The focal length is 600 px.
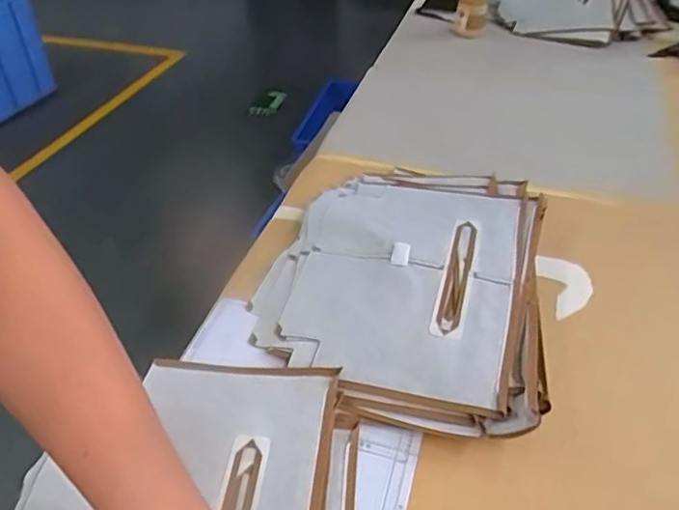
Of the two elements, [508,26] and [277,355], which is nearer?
[277,355]

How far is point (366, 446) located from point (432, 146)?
3.418 feet

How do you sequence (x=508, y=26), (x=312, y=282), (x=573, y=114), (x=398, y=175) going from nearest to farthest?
1. (x=312, y=282)
2. (x=398, y=175)
3. (x=573, y=114)
4. (x=508, y=26)

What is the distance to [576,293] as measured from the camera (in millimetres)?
671

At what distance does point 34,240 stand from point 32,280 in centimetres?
2.2

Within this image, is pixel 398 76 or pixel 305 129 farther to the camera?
pixel 305 129

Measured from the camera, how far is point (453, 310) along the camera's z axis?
0.616 metres

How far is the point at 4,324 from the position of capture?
30.8 centimetres

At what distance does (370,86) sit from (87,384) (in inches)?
48.62

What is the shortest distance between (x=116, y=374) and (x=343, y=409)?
10.07 inches

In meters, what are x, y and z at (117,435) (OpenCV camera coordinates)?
(-0.124, 0.100, 0.334)

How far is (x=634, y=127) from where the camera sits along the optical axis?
3.666ft

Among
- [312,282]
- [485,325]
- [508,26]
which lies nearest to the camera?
[485,325]

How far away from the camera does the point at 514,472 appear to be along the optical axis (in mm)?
501

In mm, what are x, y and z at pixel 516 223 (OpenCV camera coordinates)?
(213, -38, 725)

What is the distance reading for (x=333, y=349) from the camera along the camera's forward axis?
590mm

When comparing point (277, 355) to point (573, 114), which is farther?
point (573, 114)

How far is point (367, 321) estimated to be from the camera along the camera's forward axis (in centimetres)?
60.5

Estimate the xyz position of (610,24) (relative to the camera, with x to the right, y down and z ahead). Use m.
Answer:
(0.547, -0.465, 1.215)

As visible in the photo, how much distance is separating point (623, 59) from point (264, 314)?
97.2 cm

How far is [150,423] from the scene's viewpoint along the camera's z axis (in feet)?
1.171

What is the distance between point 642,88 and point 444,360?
0.847 meters

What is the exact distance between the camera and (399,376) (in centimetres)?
56.3
